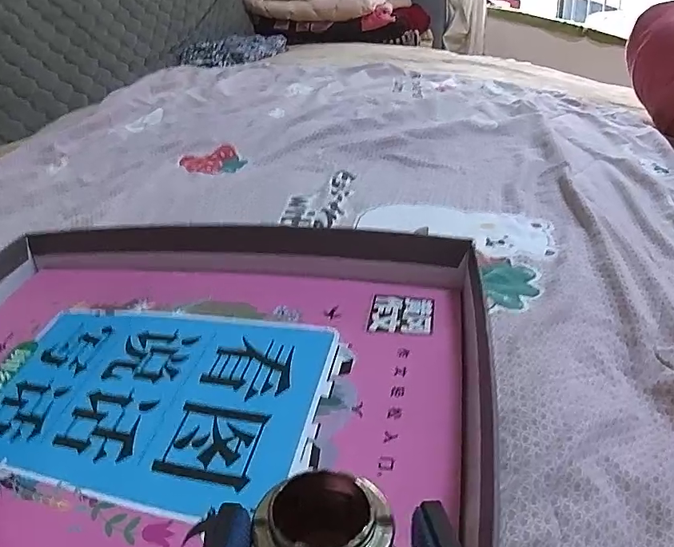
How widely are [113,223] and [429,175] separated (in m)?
0.278

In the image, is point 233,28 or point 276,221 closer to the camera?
point 276,221

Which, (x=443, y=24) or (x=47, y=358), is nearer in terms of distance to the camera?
(x=47, y=358)

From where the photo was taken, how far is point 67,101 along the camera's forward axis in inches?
35.32

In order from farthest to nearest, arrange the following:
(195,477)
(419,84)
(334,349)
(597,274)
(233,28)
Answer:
(233,28) > (419,84) > (597,274) > (334,349) > (195,477)

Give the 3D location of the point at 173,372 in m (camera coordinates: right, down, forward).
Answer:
(-0.073, 0.042, 0.208)

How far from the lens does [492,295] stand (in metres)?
0.275

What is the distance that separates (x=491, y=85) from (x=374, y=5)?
106.2 centimetres

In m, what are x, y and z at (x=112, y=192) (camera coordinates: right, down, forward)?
(-0.211, -0.087, 0.433)

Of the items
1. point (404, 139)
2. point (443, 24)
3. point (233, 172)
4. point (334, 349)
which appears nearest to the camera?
point (334, 349)

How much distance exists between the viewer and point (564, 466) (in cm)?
16.2

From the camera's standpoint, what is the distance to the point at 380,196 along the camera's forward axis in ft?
1.322

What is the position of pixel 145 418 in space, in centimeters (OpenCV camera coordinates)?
(-7.8, 5.6, 18.3)

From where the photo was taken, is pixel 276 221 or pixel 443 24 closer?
pixel 276 221

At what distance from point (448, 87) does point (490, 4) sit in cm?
216.3

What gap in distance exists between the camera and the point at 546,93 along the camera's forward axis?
866 millimetres

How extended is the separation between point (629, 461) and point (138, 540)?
191 mm

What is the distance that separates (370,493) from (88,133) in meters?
0.674

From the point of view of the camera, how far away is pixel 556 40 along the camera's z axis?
235.4 cm

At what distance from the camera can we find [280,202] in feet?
1.286

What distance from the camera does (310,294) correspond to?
263mm

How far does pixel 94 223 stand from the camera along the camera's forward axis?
14.81 inches

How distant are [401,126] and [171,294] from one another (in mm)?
371
